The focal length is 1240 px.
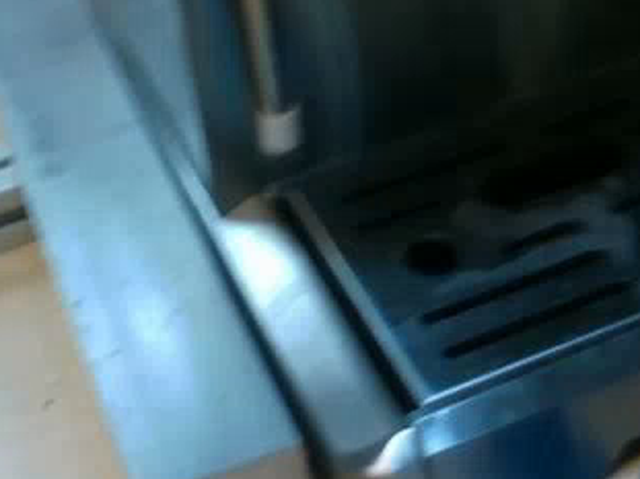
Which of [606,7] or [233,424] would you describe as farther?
[606,7]

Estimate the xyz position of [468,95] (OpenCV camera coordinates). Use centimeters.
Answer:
(5.3, -5.1, 44.9)

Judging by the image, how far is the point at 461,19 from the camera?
16.82 inches

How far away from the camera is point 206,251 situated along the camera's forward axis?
0.428 meters

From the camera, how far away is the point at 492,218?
0.416 metres

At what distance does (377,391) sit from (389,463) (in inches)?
0.96

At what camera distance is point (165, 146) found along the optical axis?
0.472 meters

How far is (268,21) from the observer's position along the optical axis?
15.32 inches

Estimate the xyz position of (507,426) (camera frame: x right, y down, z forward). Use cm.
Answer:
(5.5, 5.5, 36.0)

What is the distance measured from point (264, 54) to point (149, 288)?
3.42 inches

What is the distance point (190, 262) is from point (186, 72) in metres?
0.063

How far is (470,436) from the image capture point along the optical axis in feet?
1.173

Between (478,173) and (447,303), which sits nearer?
(447,303)

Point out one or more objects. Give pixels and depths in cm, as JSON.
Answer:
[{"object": "steam wand", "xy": [252, 9], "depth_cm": 38.5}, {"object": "plain metal bar", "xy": [110, 297], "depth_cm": 41.6}]

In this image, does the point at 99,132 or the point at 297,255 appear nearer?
the point at 297,255

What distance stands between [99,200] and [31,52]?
105 mm

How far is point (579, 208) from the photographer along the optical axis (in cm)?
41.6

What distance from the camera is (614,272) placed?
39.3cm
